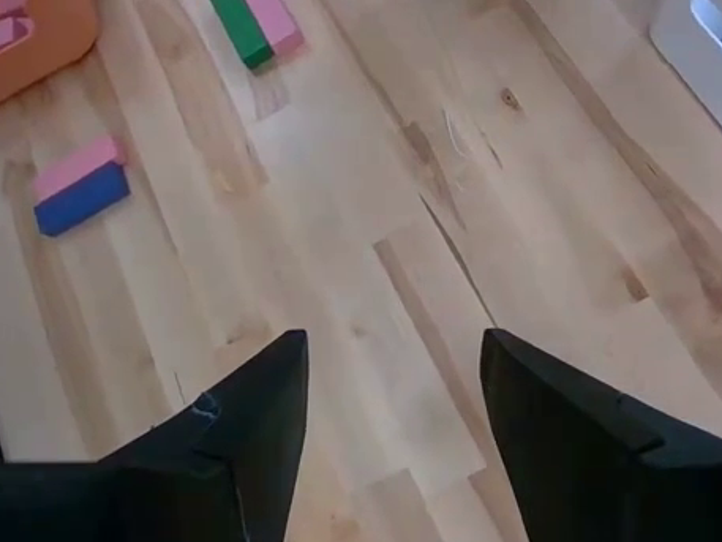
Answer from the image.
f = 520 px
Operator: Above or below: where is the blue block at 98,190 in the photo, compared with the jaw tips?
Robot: above
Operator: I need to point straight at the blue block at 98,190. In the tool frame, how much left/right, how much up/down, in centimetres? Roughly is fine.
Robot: left by 21, down by 3
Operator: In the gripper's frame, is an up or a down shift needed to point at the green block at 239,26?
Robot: up
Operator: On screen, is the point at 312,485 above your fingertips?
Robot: no
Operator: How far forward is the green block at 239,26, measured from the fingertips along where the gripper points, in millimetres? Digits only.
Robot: 336
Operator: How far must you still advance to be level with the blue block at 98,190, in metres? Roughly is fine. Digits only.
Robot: 0.29
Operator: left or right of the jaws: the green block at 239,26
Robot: left
